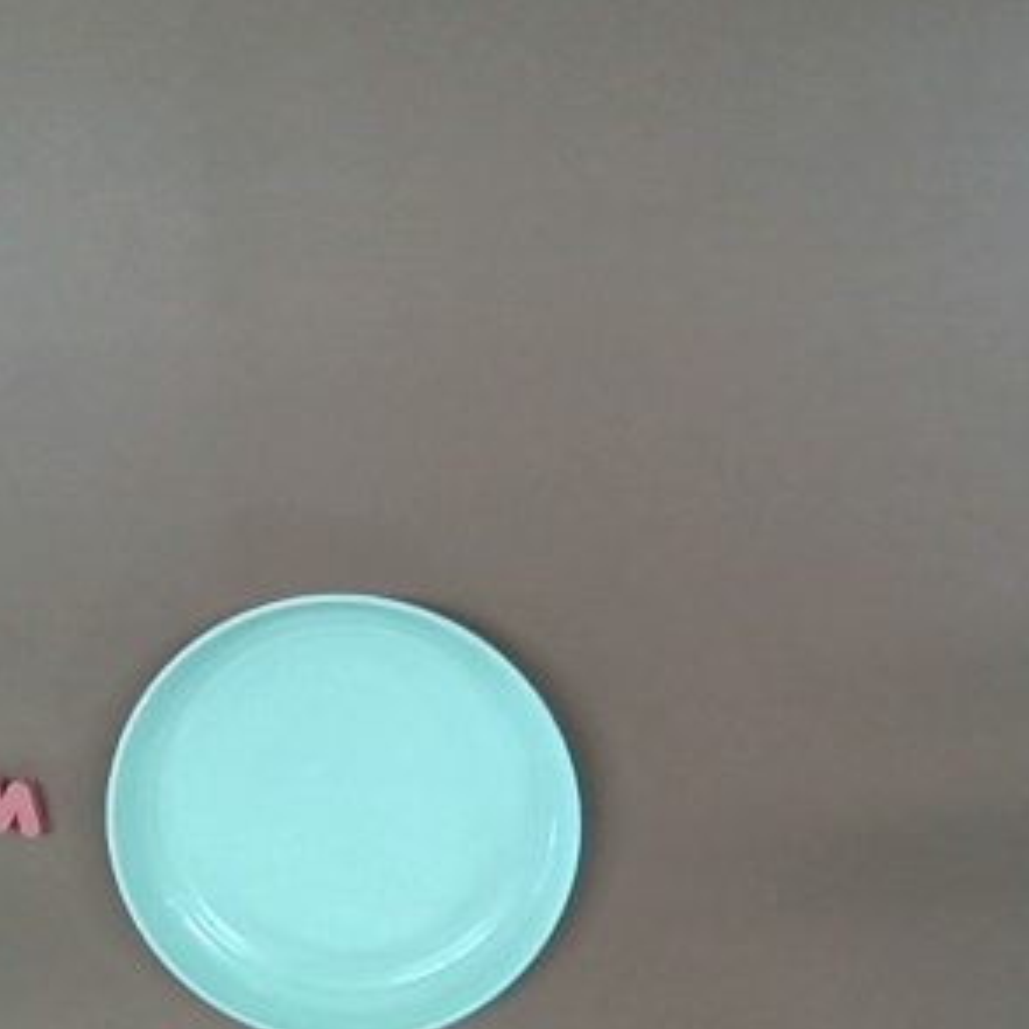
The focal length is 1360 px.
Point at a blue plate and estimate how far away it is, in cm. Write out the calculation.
Location: (344, 796)
Edge pixels: (110, 820), (579, 820)
Size in the image = 579 - 110 = 469 px
Real size: about 19.7 cm
Distance from the camera = focal length * real size / size in the image = 1360 * 19.7 / 469 = 57.1 cm
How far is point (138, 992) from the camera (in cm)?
60.8
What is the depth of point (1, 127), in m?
0.54
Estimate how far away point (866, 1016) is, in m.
0.60
